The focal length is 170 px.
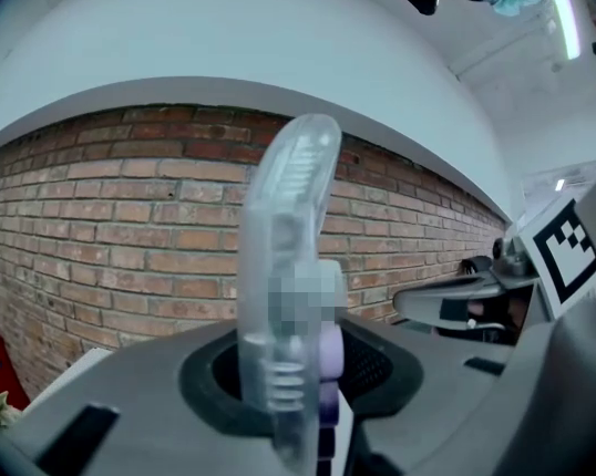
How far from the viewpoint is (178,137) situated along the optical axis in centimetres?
34.0

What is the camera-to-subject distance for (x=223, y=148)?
1.243 feet

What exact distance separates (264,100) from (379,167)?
44.2 centimetres

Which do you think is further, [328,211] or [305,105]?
[328,211]

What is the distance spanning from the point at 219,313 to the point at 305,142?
42.4 cm

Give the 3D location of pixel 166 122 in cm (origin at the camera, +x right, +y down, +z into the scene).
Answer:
(-35.7, -31.3, 32.5)

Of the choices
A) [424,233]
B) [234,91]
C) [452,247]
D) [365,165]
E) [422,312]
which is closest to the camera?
[422,312]

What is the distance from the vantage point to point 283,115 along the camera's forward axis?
1.403 ft

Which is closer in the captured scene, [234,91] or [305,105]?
[234,91]

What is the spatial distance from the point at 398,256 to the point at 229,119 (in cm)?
71.0

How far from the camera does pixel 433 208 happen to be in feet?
2.17

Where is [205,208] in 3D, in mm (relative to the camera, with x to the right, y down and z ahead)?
(-222, -70, 367)

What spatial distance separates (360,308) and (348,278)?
0.389 feet

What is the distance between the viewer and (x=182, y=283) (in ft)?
1.13

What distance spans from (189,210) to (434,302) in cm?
46.1

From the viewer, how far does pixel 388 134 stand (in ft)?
1.38

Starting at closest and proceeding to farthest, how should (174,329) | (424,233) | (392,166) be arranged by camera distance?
(174,329) → (392,166) → (424,233)

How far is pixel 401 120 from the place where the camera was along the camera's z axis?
404 millimetres

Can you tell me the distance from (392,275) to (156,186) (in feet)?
2.52

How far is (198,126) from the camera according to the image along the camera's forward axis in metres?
0.35

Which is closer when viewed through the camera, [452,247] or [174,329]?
[174,329]

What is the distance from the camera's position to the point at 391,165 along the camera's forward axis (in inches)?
22.25

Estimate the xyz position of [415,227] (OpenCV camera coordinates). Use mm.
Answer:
(486, -41, 604)
